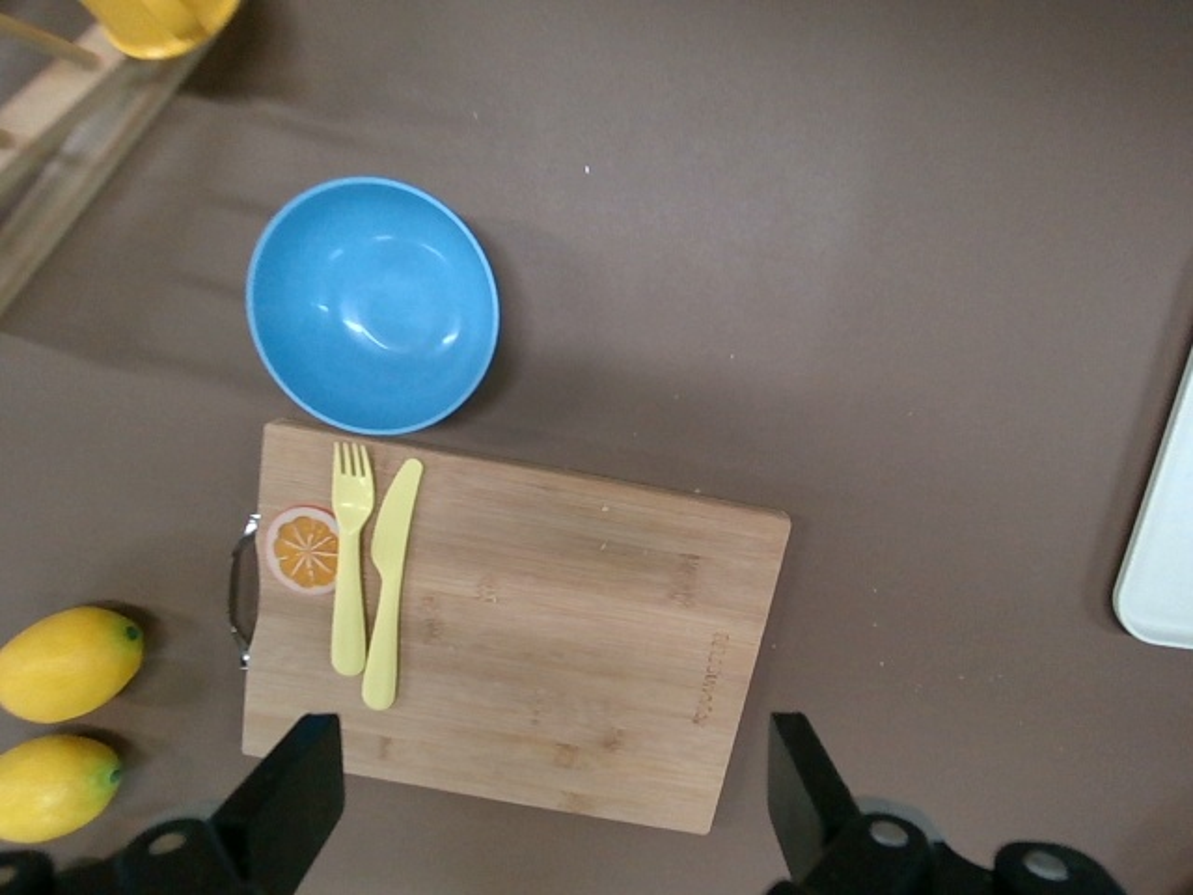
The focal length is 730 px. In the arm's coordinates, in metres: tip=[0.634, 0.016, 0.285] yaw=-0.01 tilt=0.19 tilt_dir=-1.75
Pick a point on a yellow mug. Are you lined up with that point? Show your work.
Yellow mug: pixel (146, 28)
Where the gripper would land: (600, 428)
Offset right in the picture ~ -0.199 m
Offset up in the picture ~ 0.208 m
Picture right, in the arm's axes = (cos(yaw), sin(yaw)) = (cos(-0.01), sin(-0.01)) = (1.000, -0.010)
Picture up, in the arm's axes = (-sin(yaw), cos(yaw)) = (0.010, 1.000)
Move = offset right * picture right + offset up * picture up = -0.199 * (1.000, -0.010) + 0.208 * (0.010, 1.000) = (-0.197, 0.210) m
Target = tip + move = (0.634, 0.016) + (-0.197, 0.210) = (0.437, 0.226) m
Length of the move = sqrt((-0.197)**2 + 0.210**2) = 0.288 m
Lined up (within 0.02 m)? 0.288 >= 0.02, so no
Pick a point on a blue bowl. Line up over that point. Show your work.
Blue bowl: pixel (375, 316)
Where the gripper would land: (600, 428)
Offset right in the picture ~ -0.128 m
Offset up in the picture ~ 0.073 m
Picture right, in the arm's axes = (cos(yaw), sin(yaw)) = (cos(-0.01), sin(-0.01)) = (1.000, -0.010)
Picture up, in the arm's axes = (-sin(yaw), cos(yaw)) = (0.010, 1.000)
Move = offset right * picture right + offset up * picture up = -0.128 * (1.000, -0.010) + 0.073 * (0.010, 1.000) = (-0.127, 0.074) m
Target = tip + move = (0.634, 0.016) + (-0.127, 0.074) = (0.507, 0.090) m
Length of the move = sqrt((-0.127)**2 + 0.074**2) = 0.147 m
Lined up to begin with (within 0.02 m)? 0.147 >= 0.02, so no
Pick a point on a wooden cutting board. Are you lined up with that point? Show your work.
Wooden cutting board: pixel (586, 610)
Where the gripper would land: (600, 428)
Offset right in the picture ~ -0.011 m
Offset up in the picture ~ -0.115 m
Picture right, in the arm's axes = (cos(yaw), sin(yaw)) = (cos(-0.01), sin(-0.01)) = (1.000, -0.010)
Picture up, in the arm's axes = (-sin(yaw), cos(yaw)) = (0.010, 1.000)
Move = offset right * picture right + offset up * picture up = -0.011 * (1.000, -0.010) + (-0.115) * (0.010, 1.000) = (-0.012, -0.115) m
Target = tip + move = (0.634, 0.016) + (-0.012, -0.115) = (0.622, -0.099) m
Length of the move = sqrt((-0.012)**2 + (-0.115)**2) = 0.116 m
Lined up (within 0.02 m)? 0.116 >= 0.02, so no
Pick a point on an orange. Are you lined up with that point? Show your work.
Orange: pixel (304, 532)
Where the gripper would land: (600, 428)
Offset right in the picture ~ -0.184 m
Offset up in the picture ~ -0.059 m
Picture right, in the arm's axes = (cos(yaw), sin(yaw)) = (cos(-0.01), sin(-0.01)) = (1.000, -0.010)
Picture up, in the arm's axes = (-sin(yaw), cos(yaw)) = (0.010, 1.000)
Move = offset right * picture right + offset up * picture up = -0.184 * (1.000, -0.010) + (-0.059) * (0.010, 1.000) = (-0.185, -0.057) m
Target = tip + move = (0.634, 0.016) + (-0.185, -0.057) = (0.449, -0.041) m
Length of the move = sqrt((-0.185)**2 + (-0.057)**2) = 0.194 m
Lined up (within 0.02 m)? 0.194 >= 0.02, so no
